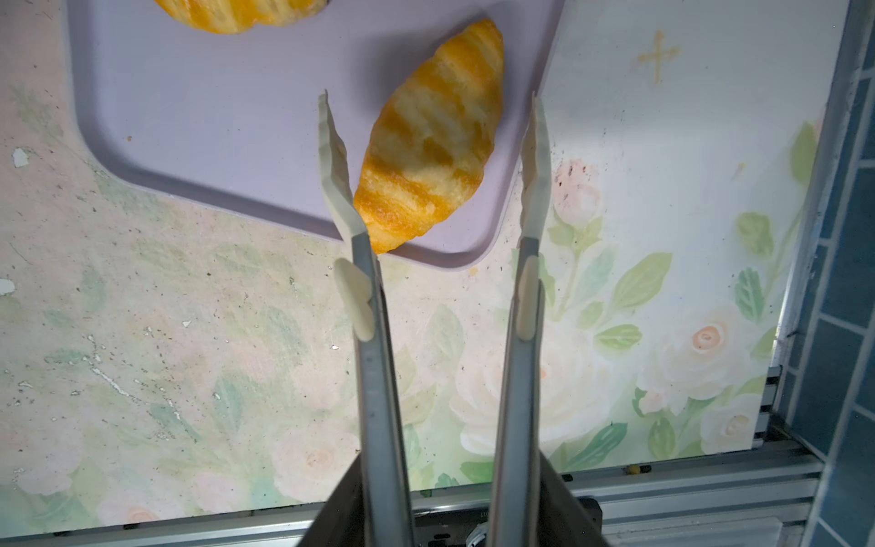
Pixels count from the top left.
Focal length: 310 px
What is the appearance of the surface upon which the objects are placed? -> The surface is pale and decorated with a pattern of flowers and green leaves.
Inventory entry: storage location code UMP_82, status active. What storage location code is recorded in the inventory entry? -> UMP_82
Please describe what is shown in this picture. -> The picture shows the two jaws of a gripper positioned over a golden, croissant-like pastry on a lilac tray, with part of another pastry visible at the top edge.
What's the minimum gripper opening that fits around the croissant at column 426, row 137? -> ~2.5 inches
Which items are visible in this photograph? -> The visible items are a lilac tray, two croissant-like pastries, a pair of gripper jaws, a floral surface, metal rails and blue tiles.
